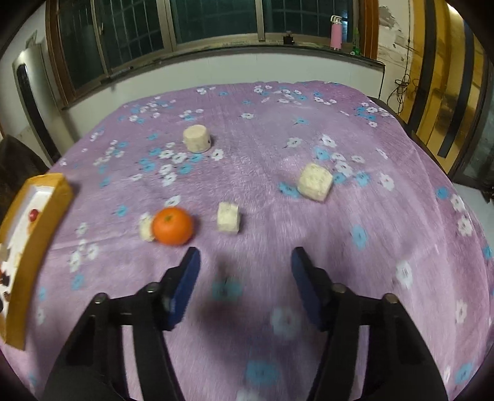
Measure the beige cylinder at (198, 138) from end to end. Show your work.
Real size ≈ 3.5 cm
Edges: (184, 143), (209, 135)
Size in pixels = √((209 - 184)² + (143 - 135)²) = 26 px
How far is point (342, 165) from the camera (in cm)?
19.8
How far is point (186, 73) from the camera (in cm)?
95.3
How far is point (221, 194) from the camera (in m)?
0.19
